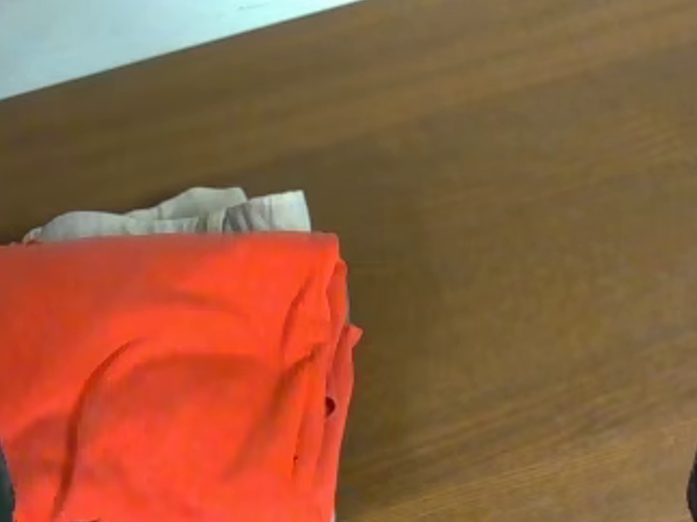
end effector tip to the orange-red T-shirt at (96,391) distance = 0.263 meters.
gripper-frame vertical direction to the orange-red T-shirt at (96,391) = Down.
